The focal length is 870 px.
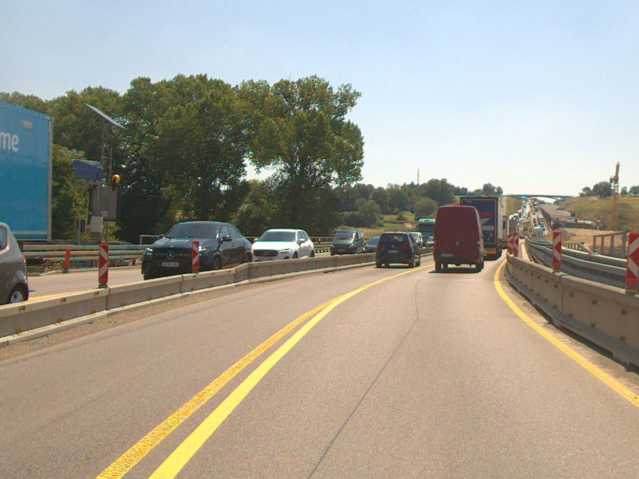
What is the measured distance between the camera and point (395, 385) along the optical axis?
8.43 metres

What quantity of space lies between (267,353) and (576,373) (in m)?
3.74

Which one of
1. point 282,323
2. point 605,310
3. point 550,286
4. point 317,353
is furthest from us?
point 550,286

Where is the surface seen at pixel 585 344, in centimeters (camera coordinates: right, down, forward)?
(363, 138, 1163)

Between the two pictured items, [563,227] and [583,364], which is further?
[563,227]

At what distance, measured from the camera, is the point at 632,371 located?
9.41 meters

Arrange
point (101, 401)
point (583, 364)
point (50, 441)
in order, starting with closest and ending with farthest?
point (50, 441)
point (101, 401)
point (583, 364)

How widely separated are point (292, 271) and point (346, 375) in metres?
19.6

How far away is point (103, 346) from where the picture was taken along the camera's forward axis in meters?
11.5

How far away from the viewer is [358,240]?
65.3 meters

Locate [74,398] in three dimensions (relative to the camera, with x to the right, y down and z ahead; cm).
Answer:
(-219, 136, 808)

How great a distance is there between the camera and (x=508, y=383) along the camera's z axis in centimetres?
872

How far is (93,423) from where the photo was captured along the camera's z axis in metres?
7.00

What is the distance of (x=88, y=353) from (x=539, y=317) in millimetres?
8167

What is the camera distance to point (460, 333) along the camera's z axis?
1283 centimetres

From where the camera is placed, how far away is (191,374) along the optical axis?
9.18 meters

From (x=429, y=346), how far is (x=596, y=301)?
249cm

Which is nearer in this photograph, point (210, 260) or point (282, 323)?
point (282, 323)

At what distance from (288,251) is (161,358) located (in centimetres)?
2322

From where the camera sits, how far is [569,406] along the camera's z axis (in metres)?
7.61

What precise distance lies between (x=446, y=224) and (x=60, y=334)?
24261 millimetres

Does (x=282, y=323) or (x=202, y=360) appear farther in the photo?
(x=282, y=323)

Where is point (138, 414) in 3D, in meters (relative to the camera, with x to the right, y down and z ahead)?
(-1.49, 1.38, 7.35)
